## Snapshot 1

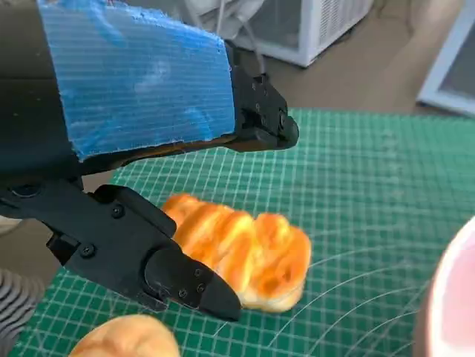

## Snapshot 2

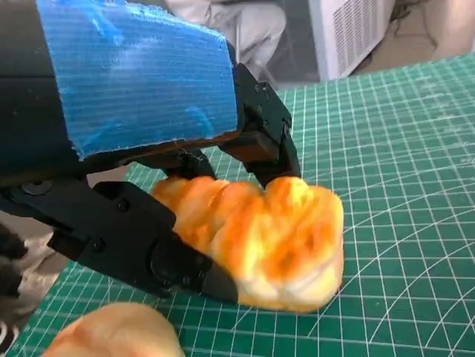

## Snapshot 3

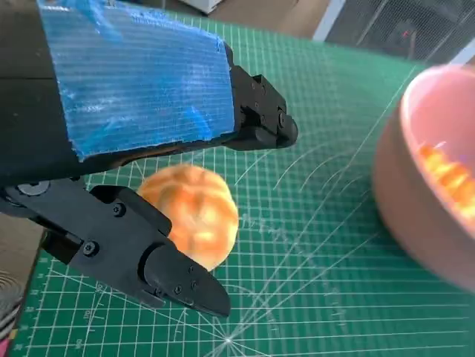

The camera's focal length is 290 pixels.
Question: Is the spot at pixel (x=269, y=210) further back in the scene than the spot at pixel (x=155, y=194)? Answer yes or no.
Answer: Yes.

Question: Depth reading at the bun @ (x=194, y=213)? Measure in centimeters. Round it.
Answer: The bun @ (x=194, y=213) sits about 17 cm away.

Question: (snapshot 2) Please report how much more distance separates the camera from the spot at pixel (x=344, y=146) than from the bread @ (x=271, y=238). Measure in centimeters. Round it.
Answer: The spot at pixel (x=344, y=146) is farther by 8 cm.

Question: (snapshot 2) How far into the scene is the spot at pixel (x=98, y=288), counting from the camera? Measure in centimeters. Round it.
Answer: Roughly 18 cm from the viewpoint.

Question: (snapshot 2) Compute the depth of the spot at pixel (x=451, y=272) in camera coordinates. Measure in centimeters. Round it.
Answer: About 13 cm from the camera.

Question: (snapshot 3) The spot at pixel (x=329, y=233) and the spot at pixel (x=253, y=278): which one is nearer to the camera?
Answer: Pretty sure it's the spot at pixel (x=253, y=278).

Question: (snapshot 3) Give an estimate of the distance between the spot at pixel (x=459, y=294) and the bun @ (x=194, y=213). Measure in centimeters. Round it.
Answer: Just about 24 cm.

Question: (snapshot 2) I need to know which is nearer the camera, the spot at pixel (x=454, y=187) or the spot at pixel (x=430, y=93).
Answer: Going with the spot at pixel (x=454, y=187).

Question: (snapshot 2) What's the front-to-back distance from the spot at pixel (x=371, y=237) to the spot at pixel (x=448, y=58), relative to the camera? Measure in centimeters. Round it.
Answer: That's about 9 cm.

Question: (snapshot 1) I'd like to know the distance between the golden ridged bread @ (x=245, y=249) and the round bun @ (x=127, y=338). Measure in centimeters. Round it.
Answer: 8 cm

